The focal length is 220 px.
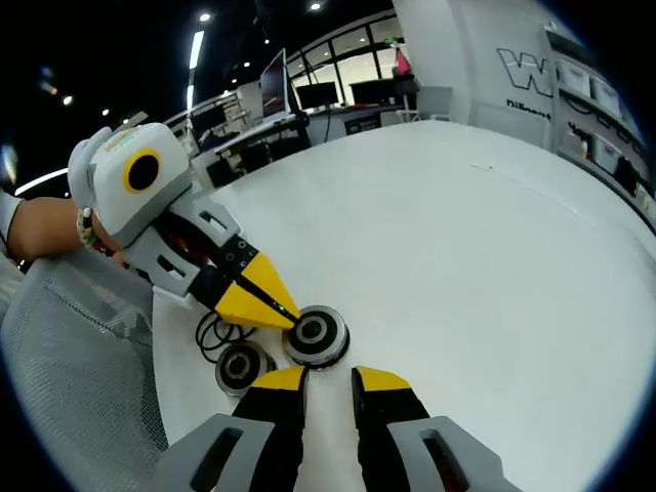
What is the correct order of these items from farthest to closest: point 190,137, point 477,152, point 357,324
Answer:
point 190,137, point 477,152, point 357,324

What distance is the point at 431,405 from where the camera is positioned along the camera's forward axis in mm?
95

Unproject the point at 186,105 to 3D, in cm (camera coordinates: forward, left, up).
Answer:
(270.7, 285.6, 308.8)

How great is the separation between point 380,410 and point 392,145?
1.812ft

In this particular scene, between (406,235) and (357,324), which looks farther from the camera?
(406,235)

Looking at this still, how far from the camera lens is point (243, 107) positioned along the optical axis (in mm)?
3199

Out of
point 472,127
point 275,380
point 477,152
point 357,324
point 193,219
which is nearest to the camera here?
point 275,380

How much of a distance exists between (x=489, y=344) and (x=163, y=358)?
0.907ft

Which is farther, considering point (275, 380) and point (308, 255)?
point (308, 255)

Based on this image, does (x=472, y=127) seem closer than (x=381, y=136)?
No

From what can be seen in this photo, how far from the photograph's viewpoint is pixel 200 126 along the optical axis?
2.14 m

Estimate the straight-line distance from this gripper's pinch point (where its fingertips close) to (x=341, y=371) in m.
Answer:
0.009

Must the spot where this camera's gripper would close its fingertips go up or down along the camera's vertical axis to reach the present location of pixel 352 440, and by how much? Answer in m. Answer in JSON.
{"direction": "down", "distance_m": 0.039}

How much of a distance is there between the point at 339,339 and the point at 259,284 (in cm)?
6.0

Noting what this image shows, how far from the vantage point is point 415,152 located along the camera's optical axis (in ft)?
1.34

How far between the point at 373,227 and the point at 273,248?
11.3 cm

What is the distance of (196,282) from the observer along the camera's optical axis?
11.4cm

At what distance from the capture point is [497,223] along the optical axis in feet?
0.64

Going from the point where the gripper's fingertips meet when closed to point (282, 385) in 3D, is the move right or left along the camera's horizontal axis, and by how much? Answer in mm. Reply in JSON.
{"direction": "left", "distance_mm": 25}

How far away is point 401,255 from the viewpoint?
18.9 cm

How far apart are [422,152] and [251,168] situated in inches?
114.77

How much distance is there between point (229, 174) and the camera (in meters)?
2.81

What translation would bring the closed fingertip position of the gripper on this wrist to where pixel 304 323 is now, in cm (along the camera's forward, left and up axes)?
(1.1, 2.1, 2.1)

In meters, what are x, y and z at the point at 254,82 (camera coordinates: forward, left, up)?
(2.979, 1.489, 3.515)

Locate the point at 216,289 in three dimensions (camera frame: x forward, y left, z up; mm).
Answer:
(117, 68, -17)

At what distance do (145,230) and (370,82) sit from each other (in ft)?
9.84

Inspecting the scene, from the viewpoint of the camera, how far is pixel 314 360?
4.69 inches
